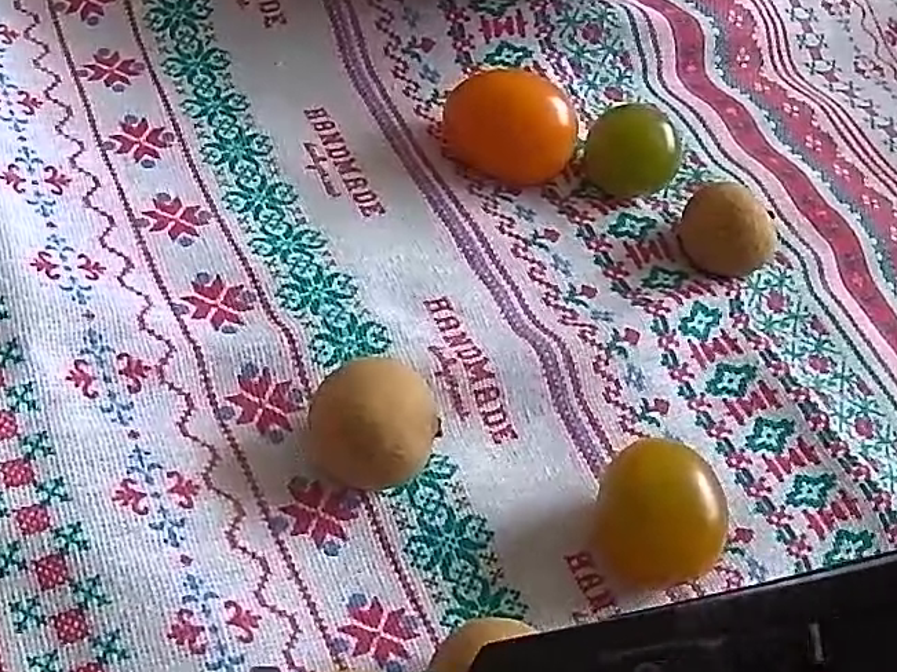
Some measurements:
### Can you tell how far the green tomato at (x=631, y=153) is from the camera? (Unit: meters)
It's 0.261 m away.

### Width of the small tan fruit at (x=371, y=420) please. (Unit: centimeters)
The small tan fruit at (x=371, y=420): about 2.7 cm.

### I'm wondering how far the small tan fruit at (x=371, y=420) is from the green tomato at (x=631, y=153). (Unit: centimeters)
~12.0 cm

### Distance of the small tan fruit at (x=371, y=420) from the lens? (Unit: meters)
Roughly 0.201 m from the viewpoint.

